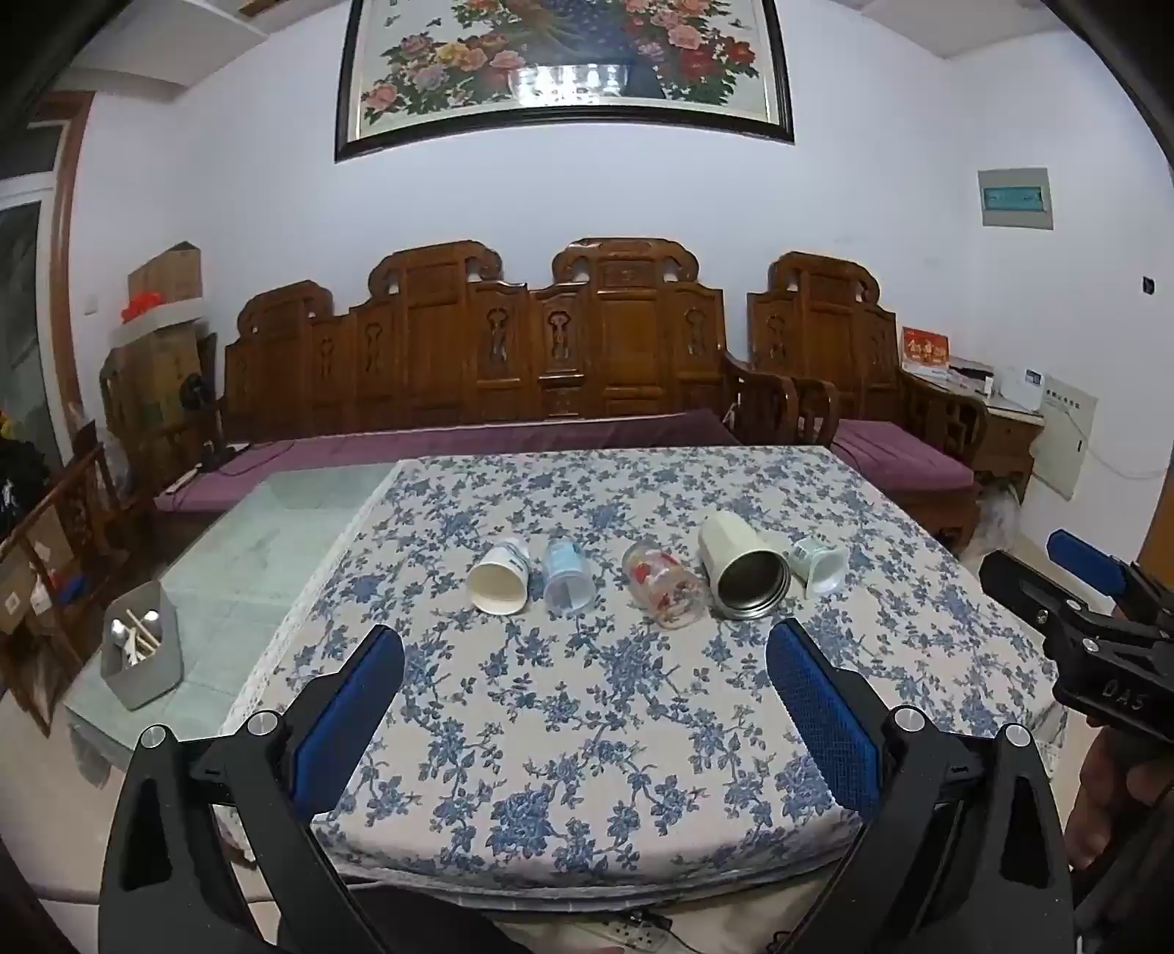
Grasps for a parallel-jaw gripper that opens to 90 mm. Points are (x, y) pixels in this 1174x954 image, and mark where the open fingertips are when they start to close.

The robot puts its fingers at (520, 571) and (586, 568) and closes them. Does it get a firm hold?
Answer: No

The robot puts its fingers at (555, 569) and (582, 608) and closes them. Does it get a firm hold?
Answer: No

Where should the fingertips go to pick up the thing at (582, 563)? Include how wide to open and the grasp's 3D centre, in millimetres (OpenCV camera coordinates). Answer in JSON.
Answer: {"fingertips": [[536, 581], [596, 575]], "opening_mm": 72, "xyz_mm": [-24, 94, 528]}

